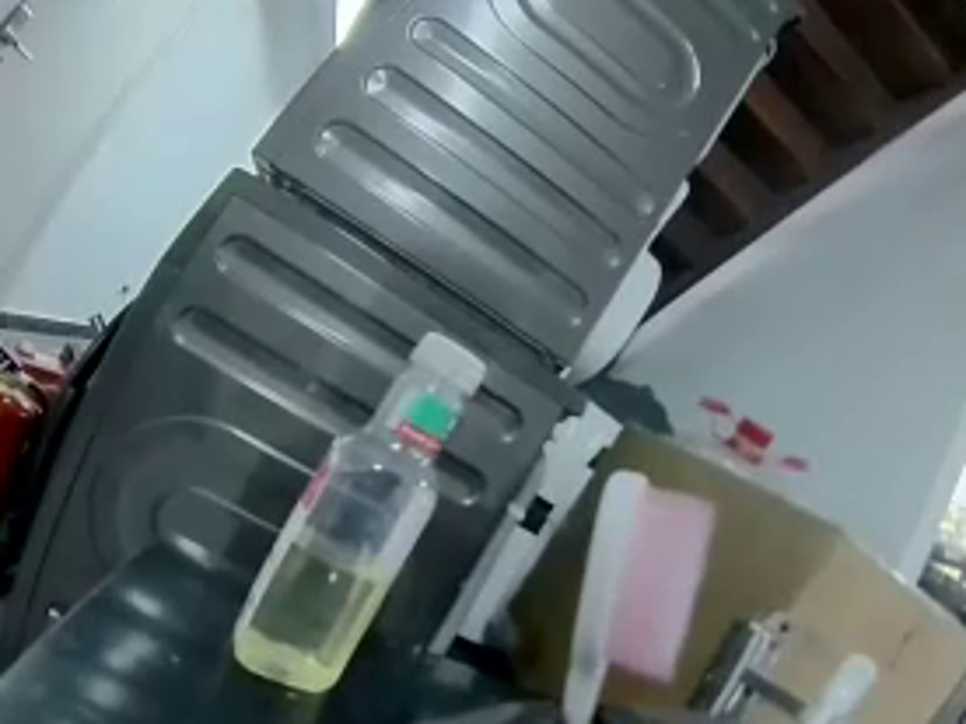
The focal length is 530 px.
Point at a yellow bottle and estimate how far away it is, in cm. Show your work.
Location: (355, 561)
Endpoints: (310, 483), (414, 540)
Apparent size = √((414 - 310)² + (540 - 483)²) = 119 px
Real size ≈ 6.4 cm
Depth = focal length × real size / apparent size = 530 × 6.4 / 119 = 28.5 cm
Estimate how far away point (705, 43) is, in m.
0.692
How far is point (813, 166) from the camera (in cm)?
160.8
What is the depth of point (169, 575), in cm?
27.5
